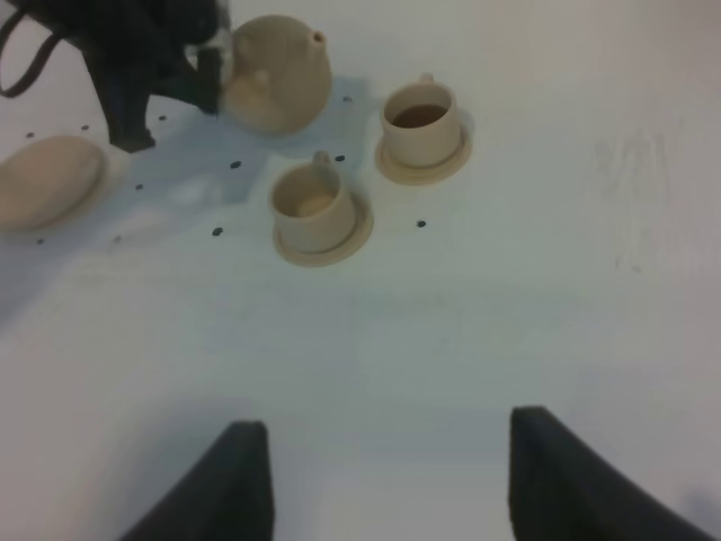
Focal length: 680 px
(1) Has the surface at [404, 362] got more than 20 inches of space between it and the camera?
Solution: No
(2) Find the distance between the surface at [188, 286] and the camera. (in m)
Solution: 0.475 metres
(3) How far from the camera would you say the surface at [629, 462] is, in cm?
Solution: 33.3 centimetres
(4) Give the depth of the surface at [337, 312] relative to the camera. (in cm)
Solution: 43.2 centimetres
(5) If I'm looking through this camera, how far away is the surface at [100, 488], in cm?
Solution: 39.1 centimetres
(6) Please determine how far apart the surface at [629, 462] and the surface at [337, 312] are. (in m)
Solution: 0.188 metres
